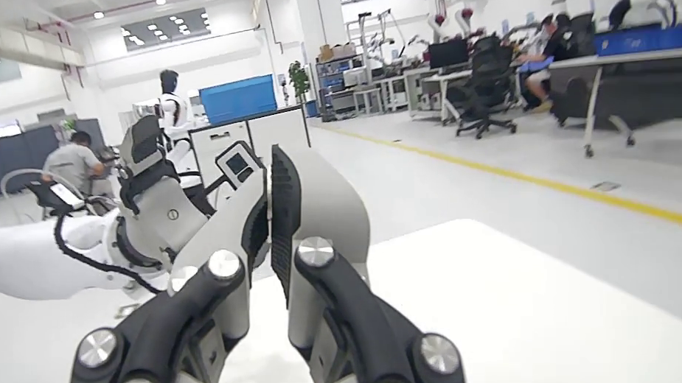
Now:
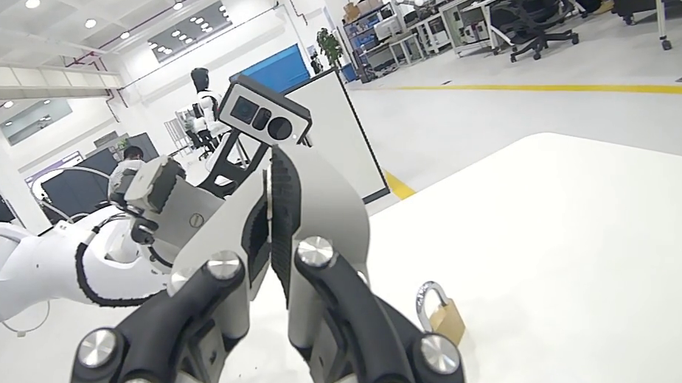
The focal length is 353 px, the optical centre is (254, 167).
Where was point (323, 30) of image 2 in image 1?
[296, 63]
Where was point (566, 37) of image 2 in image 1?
[506, 125]
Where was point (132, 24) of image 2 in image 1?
[109, 6]
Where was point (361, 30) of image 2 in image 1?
[331, 72]
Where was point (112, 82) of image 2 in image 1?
[73, 58]
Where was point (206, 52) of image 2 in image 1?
[179, 54]
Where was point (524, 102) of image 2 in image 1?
[459, 175]
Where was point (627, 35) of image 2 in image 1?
[558, 136]
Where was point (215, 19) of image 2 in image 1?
[195, 24]
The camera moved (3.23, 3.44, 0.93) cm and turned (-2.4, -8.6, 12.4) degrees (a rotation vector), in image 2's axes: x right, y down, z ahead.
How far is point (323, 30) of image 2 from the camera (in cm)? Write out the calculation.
Same point in image 1: (296, 63)
Lens distortion: small
Corrected for the turn = (296, 63) rotated by (2.4, 8.6, -12.4) degrees = (325, 31)
Parallax in x = 325 − 323 = 2 px, too small to triangulate
Estimated depth ≈ 626.8 cm
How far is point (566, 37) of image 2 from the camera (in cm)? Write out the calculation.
Same point in image 1: (506, 125)
Lens distortion: too large to triangulate
Estimated depth ≈ 344.4 cm
